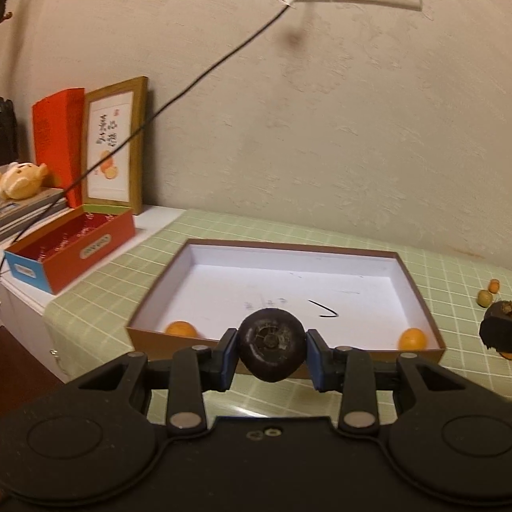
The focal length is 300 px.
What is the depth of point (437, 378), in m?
0.079
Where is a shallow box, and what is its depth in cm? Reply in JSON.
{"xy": [213, 283], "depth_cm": 41.6}
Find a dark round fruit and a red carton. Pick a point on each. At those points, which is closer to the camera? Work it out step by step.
Dark round fruit: at (272, 346), depth ≈ 13.5 cm
Red carton: at (57, 115), depth ≈ 59.9 cm
Comparison: 13.5 < 59.9
Answer: dark round fruit
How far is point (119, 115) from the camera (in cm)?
59.3
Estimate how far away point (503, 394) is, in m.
0.236
